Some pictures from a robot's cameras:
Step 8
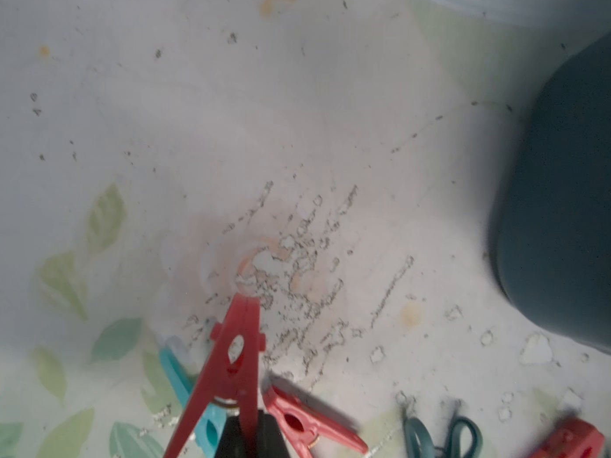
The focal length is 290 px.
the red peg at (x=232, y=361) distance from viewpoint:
9 cm
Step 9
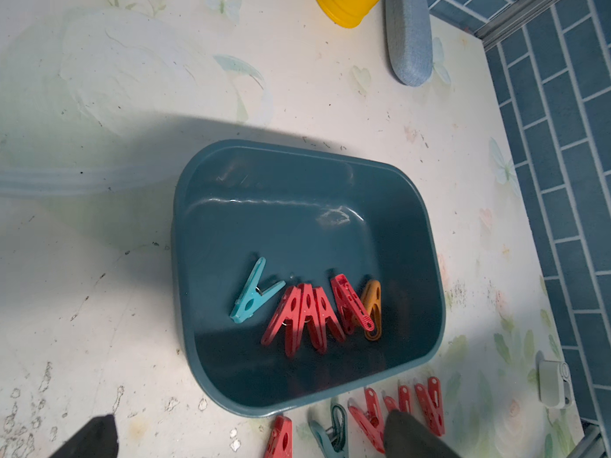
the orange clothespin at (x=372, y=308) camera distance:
31 cm
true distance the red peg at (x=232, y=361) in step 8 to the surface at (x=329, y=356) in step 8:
7 cm
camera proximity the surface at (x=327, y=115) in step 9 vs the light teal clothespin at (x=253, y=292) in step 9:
The light teal clothespin at (x=253, y=292) in step 9
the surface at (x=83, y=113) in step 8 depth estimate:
12 cm
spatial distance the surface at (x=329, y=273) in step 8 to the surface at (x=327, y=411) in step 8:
7 cm
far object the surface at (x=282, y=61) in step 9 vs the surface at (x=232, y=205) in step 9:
The surface at (x=282, y=61) in step 9
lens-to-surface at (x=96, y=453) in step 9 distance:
7 cm
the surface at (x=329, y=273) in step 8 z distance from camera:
16 cm
